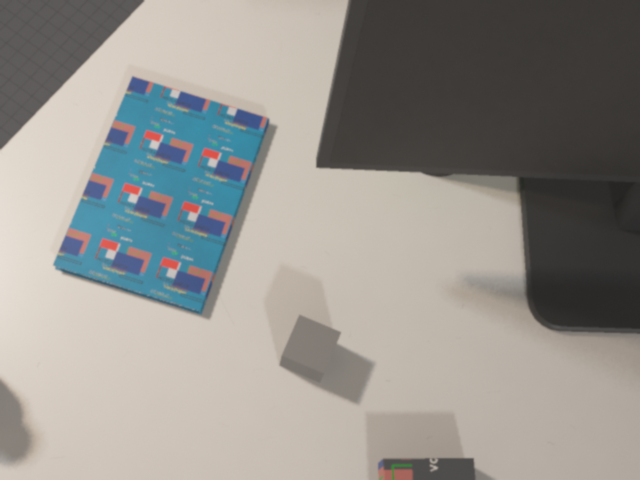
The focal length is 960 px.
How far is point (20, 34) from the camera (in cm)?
161.9
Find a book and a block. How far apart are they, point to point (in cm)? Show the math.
Book: pixel (163, 195), depth ≈ 80.6 cm
Block: pixel (309, 348), depth ≈ 74.6 cm
Offset in the image plane ≈ 17.3 cm
Depth offset = 80.6 - 74.6 = 6.0 cm
Straight-line distance = sqrt(offset in the image plane^2 + depth offset^2) = sqrt(17.3^2 + 6.0^2) = 18.3 cm
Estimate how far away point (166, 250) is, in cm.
78.9
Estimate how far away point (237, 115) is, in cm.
83.8
